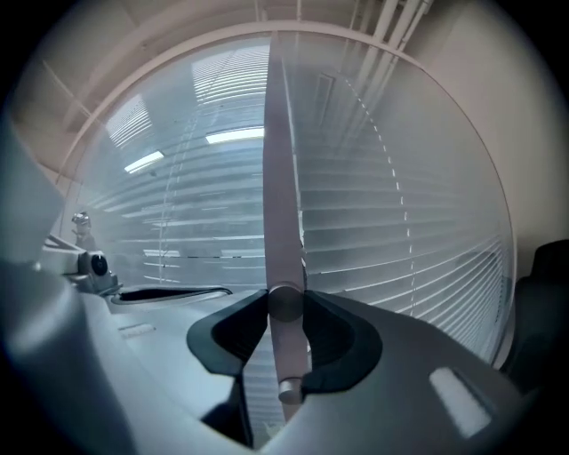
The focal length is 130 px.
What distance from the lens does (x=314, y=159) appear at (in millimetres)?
163

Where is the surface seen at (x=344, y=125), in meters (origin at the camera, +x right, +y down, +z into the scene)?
(0.096, -0.163, 0.179)

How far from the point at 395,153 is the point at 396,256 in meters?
0.17

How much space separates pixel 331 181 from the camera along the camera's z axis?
0.517 ft

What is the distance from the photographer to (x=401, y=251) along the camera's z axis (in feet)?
0.48

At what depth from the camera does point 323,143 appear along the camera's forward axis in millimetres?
169

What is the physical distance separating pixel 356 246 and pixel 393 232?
63mm

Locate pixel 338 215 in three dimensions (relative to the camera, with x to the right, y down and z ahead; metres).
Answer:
(0.061, -0.012, 0.150)

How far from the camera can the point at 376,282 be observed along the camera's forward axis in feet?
0.45

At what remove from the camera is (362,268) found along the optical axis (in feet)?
0.46

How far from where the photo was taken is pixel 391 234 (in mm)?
149

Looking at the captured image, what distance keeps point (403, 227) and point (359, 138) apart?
15.2 centimetres

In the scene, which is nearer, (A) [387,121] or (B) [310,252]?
(B) [310,252]

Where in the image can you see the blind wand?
(281, 177)

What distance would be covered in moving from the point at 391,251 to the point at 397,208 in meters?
0.06

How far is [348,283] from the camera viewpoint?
0.446ft
